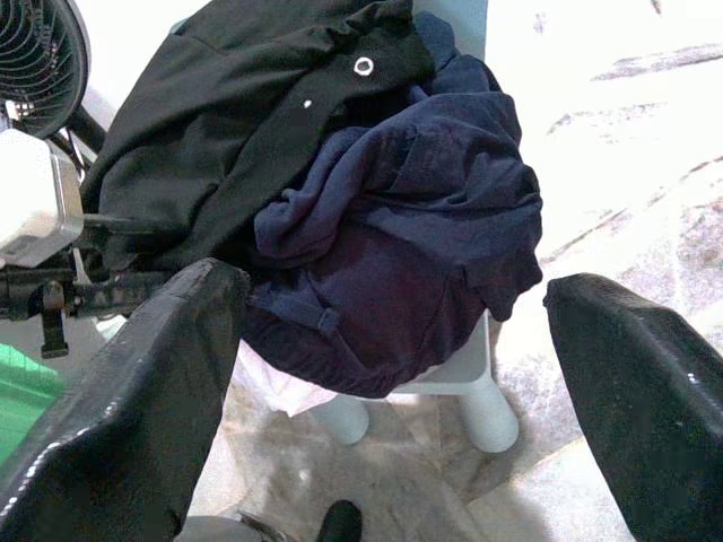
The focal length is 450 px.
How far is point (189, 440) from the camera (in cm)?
7.2
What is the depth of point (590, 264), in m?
0.838
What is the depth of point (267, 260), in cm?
28.4
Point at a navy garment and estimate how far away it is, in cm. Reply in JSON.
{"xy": [408, 232], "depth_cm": 28.2}
